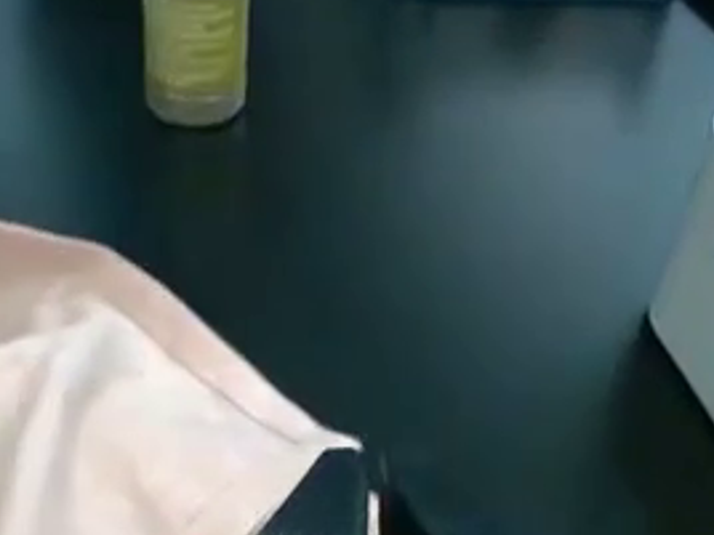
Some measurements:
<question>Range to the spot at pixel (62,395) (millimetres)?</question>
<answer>around 229mm</answer>
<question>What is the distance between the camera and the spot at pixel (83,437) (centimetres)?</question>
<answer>around 23cm</answer>
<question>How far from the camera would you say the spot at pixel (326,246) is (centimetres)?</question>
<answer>around 35cm</answer>
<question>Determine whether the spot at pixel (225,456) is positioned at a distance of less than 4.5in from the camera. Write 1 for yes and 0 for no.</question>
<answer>0</answer>
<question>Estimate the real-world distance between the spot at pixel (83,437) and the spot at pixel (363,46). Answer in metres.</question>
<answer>around 0.30m</answer>
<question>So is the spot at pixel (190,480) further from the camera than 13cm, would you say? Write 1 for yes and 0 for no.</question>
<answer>1</answer>
